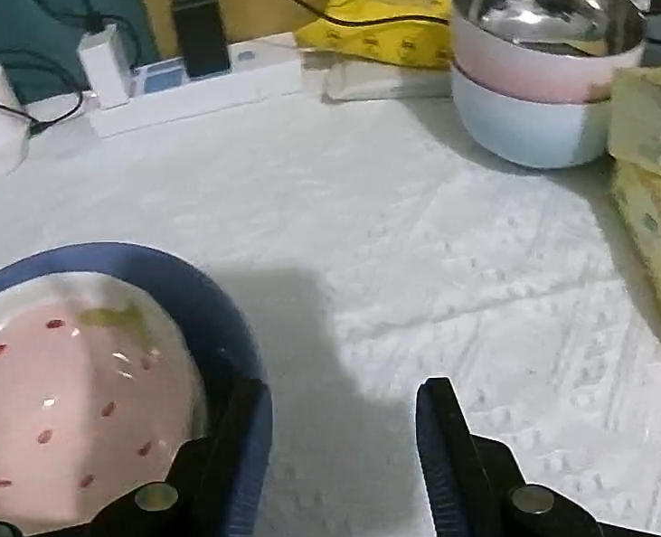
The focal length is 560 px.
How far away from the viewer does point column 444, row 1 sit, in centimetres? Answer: 39.3 cm
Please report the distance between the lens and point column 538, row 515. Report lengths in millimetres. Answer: 73 mm
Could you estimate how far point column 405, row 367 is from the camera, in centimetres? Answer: 25.4 cm
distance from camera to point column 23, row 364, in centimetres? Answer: 19.8 cm
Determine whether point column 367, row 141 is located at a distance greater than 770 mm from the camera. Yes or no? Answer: no
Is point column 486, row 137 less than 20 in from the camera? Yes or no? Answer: yes
